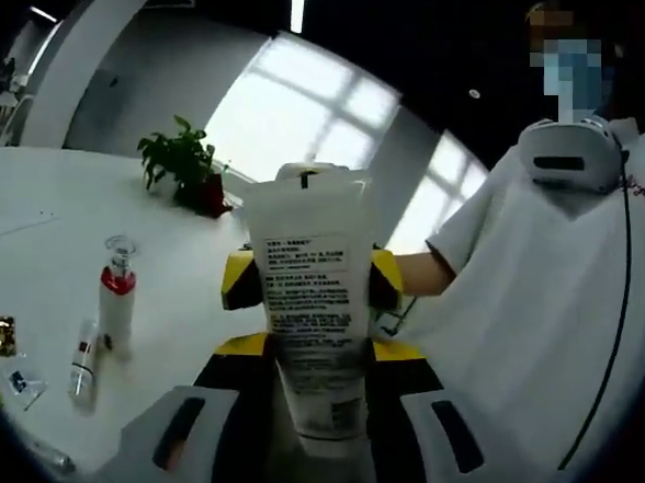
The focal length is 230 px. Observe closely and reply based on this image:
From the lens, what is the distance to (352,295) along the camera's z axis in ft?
0.319

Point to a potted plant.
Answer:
(181, 168)

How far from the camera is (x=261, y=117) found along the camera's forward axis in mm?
2195

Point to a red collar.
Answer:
(117, 284)

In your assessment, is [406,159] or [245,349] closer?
[245,349]

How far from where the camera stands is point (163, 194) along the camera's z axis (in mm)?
822

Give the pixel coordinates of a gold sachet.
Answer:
(0,334)

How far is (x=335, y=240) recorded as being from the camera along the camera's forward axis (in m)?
0.093

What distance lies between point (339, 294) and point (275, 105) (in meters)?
2.621

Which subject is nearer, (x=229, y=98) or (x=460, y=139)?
(x=229, y=98)

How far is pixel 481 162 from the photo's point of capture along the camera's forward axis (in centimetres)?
267.6

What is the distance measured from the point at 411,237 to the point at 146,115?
3.580 m

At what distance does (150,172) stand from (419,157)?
271.3cm

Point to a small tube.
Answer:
[80,365]

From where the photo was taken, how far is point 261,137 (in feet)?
7.377

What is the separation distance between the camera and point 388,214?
262.6 cm

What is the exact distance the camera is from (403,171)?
99.89 inches

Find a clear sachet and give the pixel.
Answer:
(22, 384)

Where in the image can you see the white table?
(27, 244)

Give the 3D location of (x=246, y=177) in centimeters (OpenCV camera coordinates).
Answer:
(-81.1, -67.4, 231.7)

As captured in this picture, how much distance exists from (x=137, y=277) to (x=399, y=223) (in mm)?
2680

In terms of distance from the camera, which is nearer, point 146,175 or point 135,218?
point 135,218

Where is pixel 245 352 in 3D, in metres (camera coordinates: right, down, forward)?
(-0.033, 0.048, 0.089)
